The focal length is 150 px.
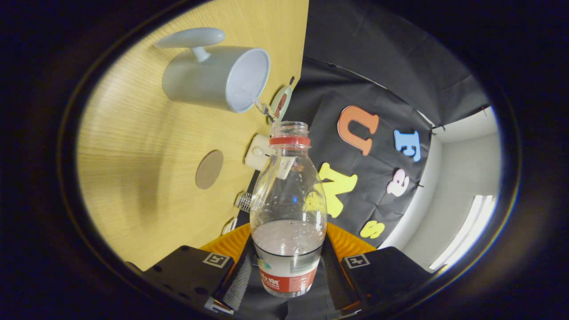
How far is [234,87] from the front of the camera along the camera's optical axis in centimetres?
9.8

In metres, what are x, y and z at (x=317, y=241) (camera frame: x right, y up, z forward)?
(0.021, -0.064, 0.092)

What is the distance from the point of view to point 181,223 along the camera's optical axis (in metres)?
0.223

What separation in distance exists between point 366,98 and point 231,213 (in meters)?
1.161

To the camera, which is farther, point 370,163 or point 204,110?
point 370,163

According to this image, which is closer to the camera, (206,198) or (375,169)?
(206,198)

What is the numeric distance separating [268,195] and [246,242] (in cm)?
4.9

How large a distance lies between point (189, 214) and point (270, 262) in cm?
26.6

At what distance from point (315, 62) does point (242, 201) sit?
3.473ft

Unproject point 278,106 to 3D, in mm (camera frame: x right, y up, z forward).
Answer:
(-37, 252, 504)

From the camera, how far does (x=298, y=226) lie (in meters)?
0.090

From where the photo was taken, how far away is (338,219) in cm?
94.1

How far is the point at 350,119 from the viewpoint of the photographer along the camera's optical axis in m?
0.842

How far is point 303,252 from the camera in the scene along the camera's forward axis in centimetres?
8.7

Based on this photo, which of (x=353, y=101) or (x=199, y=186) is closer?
(x=199, y=186)

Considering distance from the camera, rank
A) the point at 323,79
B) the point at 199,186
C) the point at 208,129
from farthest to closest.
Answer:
the point at 323,79 → the point at 199,186 → the point at 208,129

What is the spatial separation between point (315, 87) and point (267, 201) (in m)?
0.935

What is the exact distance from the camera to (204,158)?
0.248 m

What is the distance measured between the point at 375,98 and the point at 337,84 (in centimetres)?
31.3

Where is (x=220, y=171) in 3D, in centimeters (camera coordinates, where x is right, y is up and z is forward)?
(-17.3, -1.7, 34.3)

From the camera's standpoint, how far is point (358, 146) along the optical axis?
87.7 centimetres

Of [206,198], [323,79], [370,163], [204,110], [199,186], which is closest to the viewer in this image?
[204,110]

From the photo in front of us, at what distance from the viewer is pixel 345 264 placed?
2.38 inches
